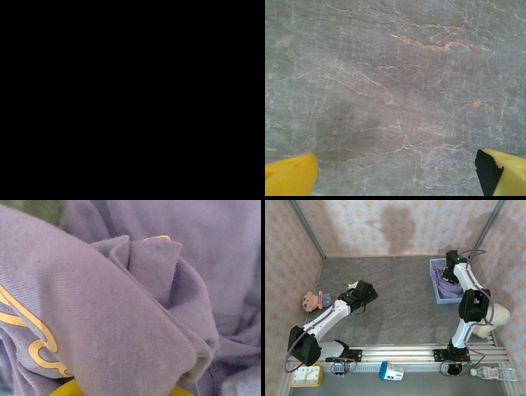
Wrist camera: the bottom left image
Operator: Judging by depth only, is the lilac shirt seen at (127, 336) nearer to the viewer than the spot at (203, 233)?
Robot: yes
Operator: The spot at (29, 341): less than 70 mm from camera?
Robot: no
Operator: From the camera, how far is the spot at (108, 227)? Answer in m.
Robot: about 0.15 m
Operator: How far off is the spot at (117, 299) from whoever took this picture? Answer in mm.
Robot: about 66 mm
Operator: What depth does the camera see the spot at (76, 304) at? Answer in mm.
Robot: about 65 mm
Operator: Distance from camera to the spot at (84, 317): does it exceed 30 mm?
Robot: yes
